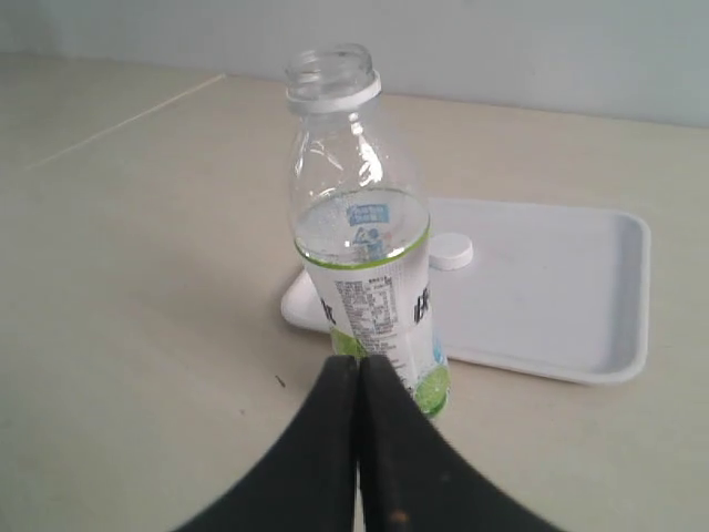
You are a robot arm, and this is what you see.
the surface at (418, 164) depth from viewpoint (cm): 60
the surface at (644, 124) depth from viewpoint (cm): 59
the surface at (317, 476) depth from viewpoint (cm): 7
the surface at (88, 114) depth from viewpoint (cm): 91
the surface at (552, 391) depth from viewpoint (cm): 35
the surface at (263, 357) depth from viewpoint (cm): 41
